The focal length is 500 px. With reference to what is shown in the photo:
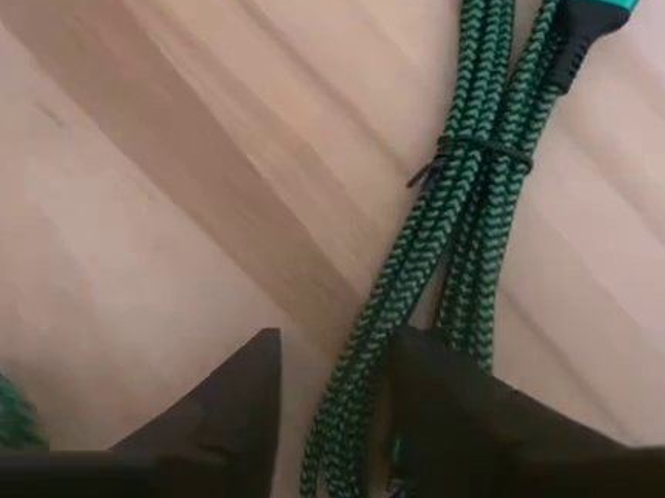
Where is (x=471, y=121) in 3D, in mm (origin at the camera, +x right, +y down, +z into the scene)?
(31, -29, 116)

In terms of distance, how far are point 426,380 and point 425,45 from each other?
3.39 inches

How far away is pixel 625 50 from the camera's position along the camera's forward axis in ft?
0.440

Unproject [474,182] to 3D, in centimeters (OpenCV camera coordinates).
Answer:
(3.1, -1.5, 11.5)

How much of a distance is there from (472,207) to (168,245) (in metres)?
0.070

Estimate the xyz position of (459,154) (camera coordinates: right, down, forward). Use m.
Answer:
(0.028, -0.021, 0.115)

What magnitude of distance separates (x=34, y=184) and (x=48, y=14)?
0.145 feet

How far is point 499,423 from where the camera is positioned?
67 mm

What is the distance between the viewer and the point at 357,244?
12.0 cm

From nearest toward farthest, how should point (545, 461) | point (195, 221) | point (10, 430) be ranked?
point (545, 461)
point (10, 430)
point (195, 221)

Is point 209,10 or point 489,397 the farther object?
point 209,10

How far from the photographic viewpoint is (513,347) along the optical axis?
0.120 meters

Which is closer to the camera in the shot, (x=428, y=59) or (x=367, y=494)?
(x=367, y=494)

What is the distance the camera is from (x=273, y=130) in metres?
0.123

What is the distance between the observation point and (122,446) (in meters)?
0.056

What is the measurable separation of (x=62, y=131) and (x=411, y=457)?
0.354 feet

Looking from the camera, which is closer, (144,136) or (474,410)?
(474,410)

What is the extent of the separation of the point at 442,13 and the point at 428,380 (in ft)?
0.312

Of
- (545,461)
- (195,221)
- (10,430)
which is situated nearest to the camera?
(545,461)

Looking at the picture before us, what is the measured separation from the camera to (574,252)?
125 millimetres

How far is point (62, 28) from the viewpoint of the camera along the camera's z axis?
12.2cm

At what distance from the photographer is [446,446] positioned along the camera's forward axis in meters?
0.078

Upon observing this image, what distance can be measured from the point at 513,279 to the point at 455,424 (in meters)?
0.056
